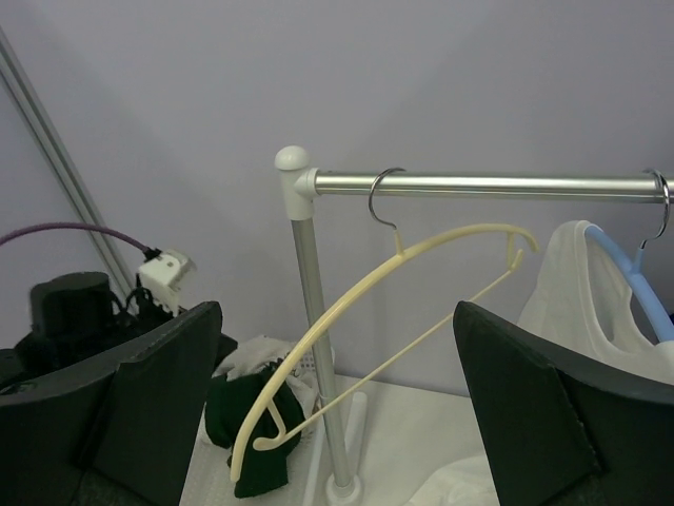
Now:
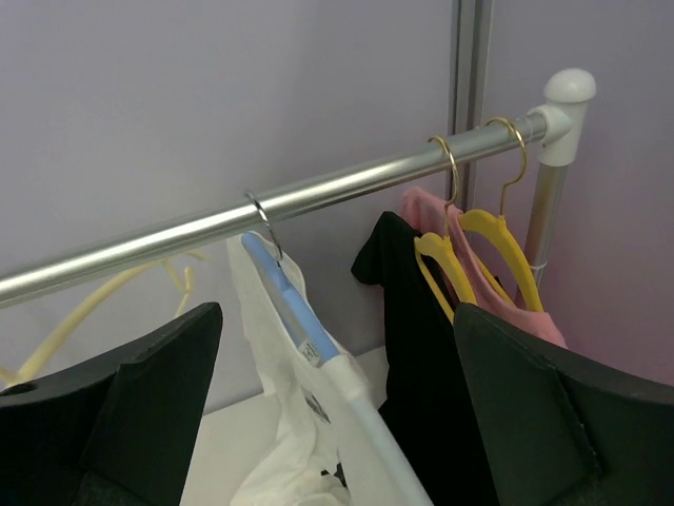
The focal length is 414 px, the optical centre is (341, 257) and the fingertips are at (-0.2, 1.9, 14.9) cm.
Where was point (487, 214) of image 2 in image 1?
out of view
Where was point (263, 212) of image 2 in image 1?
[667, 189]
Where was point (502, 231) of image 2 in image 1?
out of view
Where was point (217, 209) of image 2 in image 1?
[604, 176]
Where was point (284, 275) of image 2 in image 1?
[637, 262]
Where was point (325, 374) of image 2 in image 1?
[659, 352]
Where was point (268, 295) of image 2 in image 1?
[592, 286]
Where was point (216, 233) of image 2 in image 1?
[598, 197]
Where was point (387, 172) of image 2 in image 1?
out of view
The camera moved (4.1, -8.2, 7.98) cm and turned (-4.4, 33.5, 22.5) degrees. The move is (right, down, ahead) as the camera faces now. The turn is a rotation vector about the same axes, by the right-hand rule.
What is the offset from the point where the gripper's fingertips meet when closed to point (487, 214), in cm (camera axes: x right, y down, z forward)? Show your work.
In image 1: out of view, so can't triangulate
Depth by eye ~ 34.4 cm
Right of the camera = (x - centre x) * depth / focal length = (487 - 341) * 34.4 / 414 = 12.1 cm
Down from the camera = (y - centre y) * depth / focal length = (214 - 257) * 34.4 / 414 = -3.6 cm
Offset = (right, down, depth) - fingertips = (12.1, -3.6, 34.4) - (-0.2, 1.9, 14.9) = (12.3, -5.5, 19.5) cm
Between the fingers? no
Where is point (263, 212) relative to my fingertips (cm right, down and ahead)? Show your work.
In image 1: (667, 189)
Lens distortion: small
Without the rotation = (667, 189) rotated by (4.4, -33.5, -22.5) degrees = (339, 116)
Shift in y = 116 - 212 = -96 px
Pixels from centre = 116 - 257 = -141 px
Depth = (focal length * move down - pixels from centre * move ahead) / shift = (414 * (-8.2) - (-141) * 7.98) / (-96) = (-3394.8 - (-1125.18)) / (-96) = -2269.62 / (-96) = 23.6 cm
Right of the camera = (x - centre x) * depth / focal length = (263 - 341) * 23.6 / 414 = -4.4 cm
Down from the camera = (y - centre y) * depth / focal length = (212 - 257) * 23.6 / 414 = -2.6 cm
Offset = (right, down, depth) - fingertips = (-4.4, -2.6, 23.6) - (-0.2, 1.9, 14.9) = (-4.2, -4.5, 8.7) cm
Between the fingers? no
